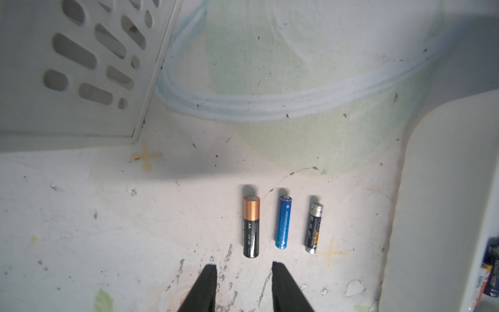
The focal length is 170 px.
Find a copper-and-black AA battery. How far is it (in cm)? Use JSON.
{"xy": [252, 200], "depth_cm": 14.2}
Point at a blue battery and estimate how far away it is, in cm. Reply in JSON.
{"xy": [284, 199], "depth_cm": 14.8}
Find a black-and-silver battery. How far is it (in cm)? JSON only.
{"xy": [316, 207], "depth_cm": 15.2}
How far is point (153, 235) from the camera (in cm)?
15.2
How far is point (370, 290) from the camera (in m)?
0.179
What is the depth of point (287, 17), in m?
0.133
